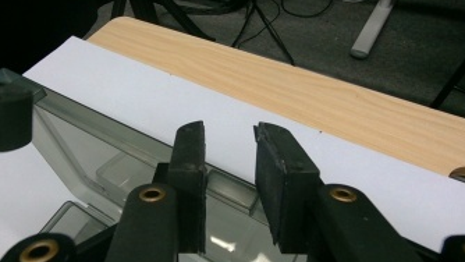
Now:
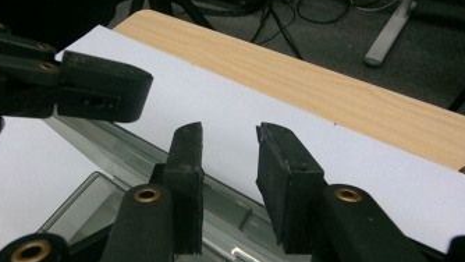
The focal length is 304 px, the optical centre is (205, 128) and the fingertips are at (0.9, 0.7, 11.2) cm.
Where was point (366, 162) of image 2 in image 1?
[354, 171]
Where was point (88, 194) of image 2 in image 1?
[66, 220]
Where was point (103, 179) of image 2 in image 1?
[77, 208]
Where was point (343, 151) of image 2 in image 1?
[329, 160]
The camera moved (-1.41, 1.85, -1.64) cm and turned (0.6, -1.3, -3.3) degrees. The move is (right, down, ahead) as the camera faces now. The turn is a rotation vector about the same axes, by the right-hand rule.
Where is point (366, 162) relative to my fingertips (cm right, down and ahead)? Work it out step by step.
In image 1: (354, 171)
Lens distortion: small
Without the rotation = (354, 171) rotated by (-0.6, 1.3, 3.3) degrees = (360, 184)
Parallax in y = 184 − 162 = 22 px
Pixels from centre = 184 − 128 = 56 px
Depth = (focal length × move down − pixels from centre × move ahead) ÷ parallax = (304 × 1.85 − 56 × (-1.64)) ÷ 22 = (562.4 − (-91.84)) ÷ 22 = 654.24 ÷ 22 = 29.7 cm
Right of the camera ≈ 15.9 cm
Down from the camera ≈ 3.3 cm
Offset = (right, down, depth) − fingertips = (15.9, 3.3, 29.7) − (0.9, 0.7, 11.2) = (15.0, 2.6, 18.5) cm
If I closed now, would that point be between the fingertips? no
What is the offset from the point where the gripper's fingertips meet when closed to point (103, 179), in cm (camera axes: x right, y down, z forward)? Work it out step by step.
In image 1: (77, 208)
Lens distortion: small
Without the rotation = (77, 208) rotated by (-0.6, 1.3, 3.3) degrees = (80, 203)
Parallax in y = 203 − 179 = 24 px
Pixels from centre = 203 − 128 = 75 px
Depth = (focal length × move down − pixels from centre × move ahead) ÷ parallax = (304 × 1.85 − 75 × (-1.64)) ÷ 24 = (562.4 − (-123)) ÷ 24 = 685.4 ÷ 24 = 28.6 cm
Right of the camera = (x − centre x) × depth ÷ focal length = (103 − 205) × 28.6 ÷ 304 = -9.6 cm
Down from the camera = (y − centre y) × depth ÷ focal length = (179 − 128) × 28.6 ÷ 304 = 4.8 cm
Offset = (right, down, depth) − fingertips = (-9.6, 4.8, 28.6) − (0.9, 0.7, 11.2) = (-10.5, 4.1, 17.4) cm
If I closed now, would that point be between the fingertips? no
